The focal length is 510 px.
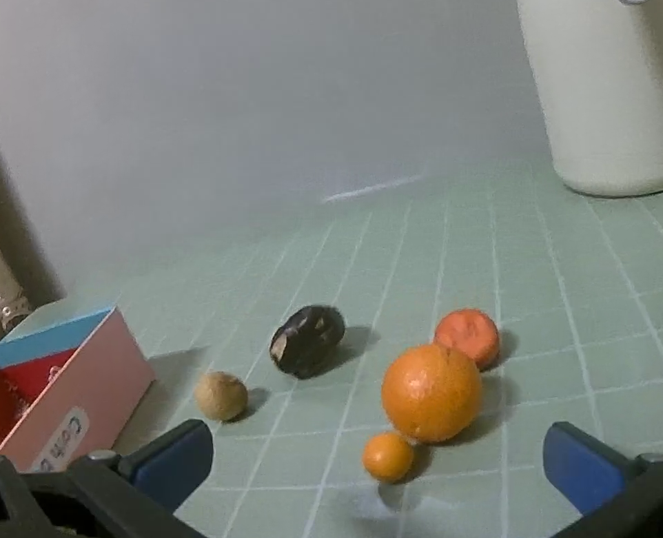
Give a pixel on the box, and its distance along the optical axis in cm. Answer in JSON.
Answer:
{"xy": [69, 388], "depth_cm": 25.4}

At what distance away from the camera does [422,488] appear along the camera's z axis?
17.8 centimetres

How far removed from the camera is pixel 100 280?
0.685m

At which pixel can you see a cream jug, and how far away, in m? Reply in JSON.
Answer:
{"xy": [606, 44], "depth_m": 0.287}

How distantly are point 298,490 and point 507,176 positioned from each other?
0.371 m

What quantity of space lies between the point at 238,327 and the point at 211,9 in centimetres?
35.1

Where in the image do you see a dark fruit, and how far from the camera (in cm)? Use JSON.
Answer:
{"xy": [308, 340], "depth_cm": 26.5}

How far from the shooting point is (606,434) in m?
0.163

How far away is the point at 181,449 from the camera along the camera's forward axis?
11.3cm

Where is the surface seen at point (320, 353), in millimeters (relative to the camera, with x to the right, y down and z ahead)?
(-6, 45, 269)

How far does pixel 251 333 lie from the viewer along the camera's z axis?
35.2cm

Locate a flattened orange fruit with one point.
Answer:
[466, 335]

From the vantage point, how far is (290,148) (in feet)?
1.763

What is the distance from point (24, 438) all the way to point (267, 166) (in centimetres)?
40.2

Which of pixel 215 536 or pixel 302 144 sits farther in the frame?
pixel 302 144

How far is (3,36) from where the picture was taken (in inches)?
22.75

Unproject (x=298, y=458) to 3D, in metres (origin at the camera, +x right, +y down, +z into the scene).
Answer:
(-0.016, 0.084, 0.218)

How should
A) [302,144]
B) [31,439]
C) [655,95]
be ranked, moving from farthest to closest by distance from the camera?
1. [302,144]
2. [655,95]
3. [31,439]

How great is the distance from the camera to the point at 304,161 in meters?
0.539

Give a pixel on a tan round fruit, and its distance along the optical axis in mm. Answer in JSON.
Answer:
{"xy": [220, 397], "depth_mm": 254}

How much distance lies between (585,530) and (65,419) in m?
0.262

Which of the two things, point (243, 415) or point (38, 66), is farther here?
point (38, 66)
